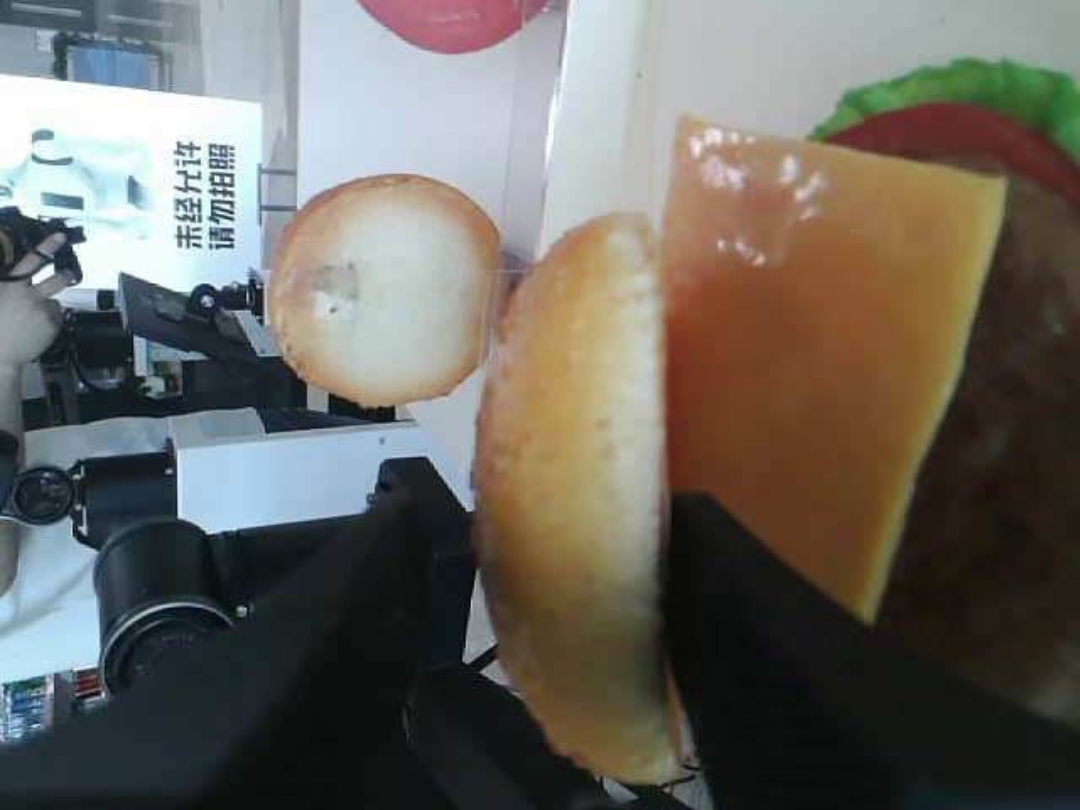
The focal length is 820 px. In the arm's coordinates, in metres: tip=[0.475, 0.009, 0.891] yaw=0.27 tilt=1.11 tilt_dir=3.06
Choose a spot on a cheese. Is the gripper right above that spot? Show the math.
Cheese: at (827, 265)
Where the gripper would land: (542, 546)
Offset right in the picture ≈ 0.011 m
Offset up in the picture ≈ 0.043 m
Picture right, in the arm's axes = (cos(yaw), sin(yaw)) = (cos(0.27), sin(0.27)) = (0.964, 0.267)
Picture up, in the arm's axes = (-sin(yaw), cos(yaw)) = (-0.267, 0.964)
Move = offset right × picture right + offset up × picture up = 0.011 × (0.964, 0.267) + 0.043 × (-0.267, 0.964) = (-0.001, 0.044) m
Target = tip + move = (0.475, 0.009) + (-0.001, 0.044) = (0.474, 0.053) m
Distance to move = √((-0.001)² + 0.044²) = 0.044 m
Lined up (within 0.02 m)? 0.044 ≥ 0.02, so no
